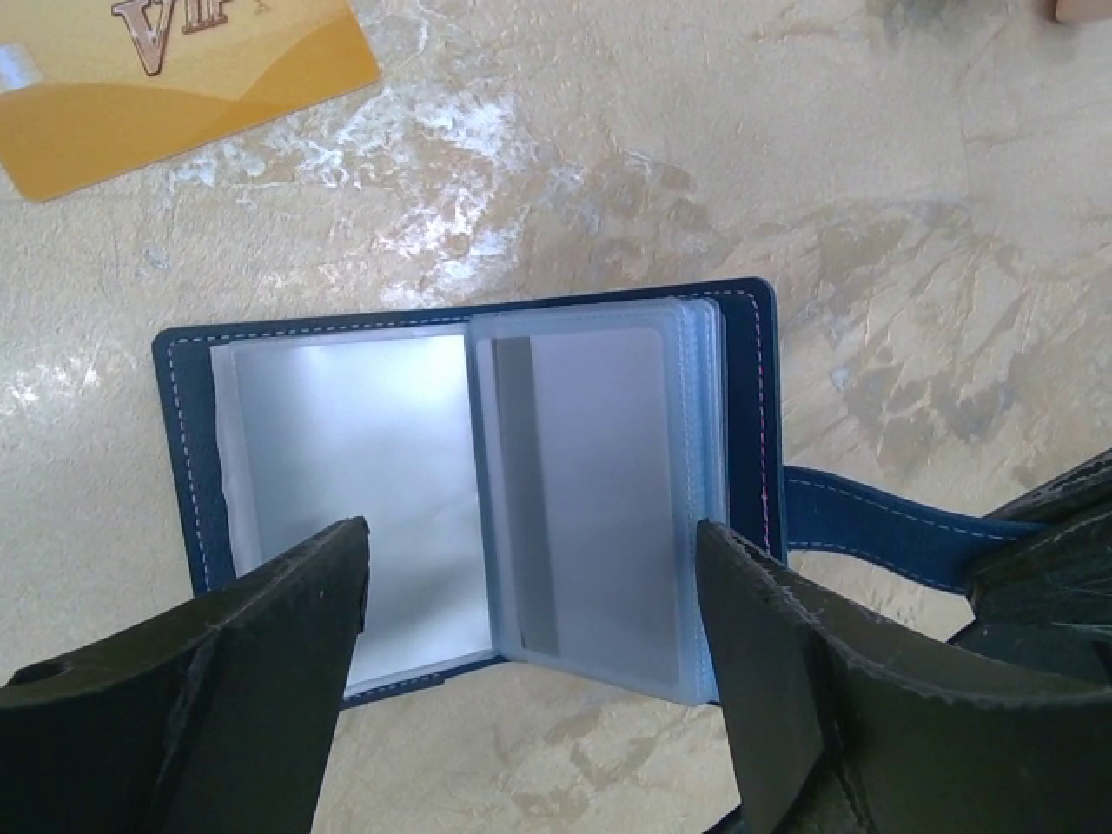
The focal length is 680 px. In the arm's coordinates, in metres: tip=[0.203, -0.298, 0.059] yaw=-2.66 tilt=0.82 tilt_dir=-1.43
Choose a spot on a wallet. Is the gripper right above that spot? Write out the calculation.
Wallet: at (534, 452)
Where the gripper would land: (493, 506)
Gap right in the picture ~ 0.008 m
Gap up in the picture ~ 0.015 m
Picture right, in the arm's axes = (cos(yaw), sin(yaw)) = (cos(-2.66), sin(-2.66)) = (-0.886, -0.463)
Picture up, in the arm's axes = (-sin(yaw), cos(yaw)) = (0.463, -0.886)
Move = gap right * picture right + gap up * picture up = 0.008 * (-0.886, -0.463) + 0.015 * (0.463, -0.886) = (0.000, -0.017) m
New position = tip + move = (0.203, -0.298) + (0.000, -0.017) = (0.203, -0.315) m
Length of the move = sqrt(0.000**2 + (-0.017)**2) = 0.017 m
Lined up (within 0.02 m)? 0.017 < 0.02, so yes
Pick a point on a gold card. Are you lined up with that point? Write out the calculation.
Gold card: at (113, 86)
Where the gripper would land: (493, 506)
Gap right in the picture ~ -0.085 m
Gap up in the picture ~ 0.099 m
Picture right, in the arm's axes = (cos(yaw), sin(yaw)) = (cos(-2.66), sin(-2.66)) = (-0.886, -0.463)
Picture up, in the arm's axes = (-sin(yaw), cos(yaw)) = (0.463, -0.886)
Move = gap right * picture right + gap up * picture up = -0.085 * (-0.886, -0.463) + 0.099 * (0.463, -0.886) = (0.121, -0.048) m
New position = tip + move = (0.203, -0.298) + (0.121, -0.048) = (0.324, -0.346) m
Length of the move = sqrt(0.121**2 + (-0.048)**2) = 0.130 m
Lined up (within 0.02 m)? 0.130 >= 0.02, so no
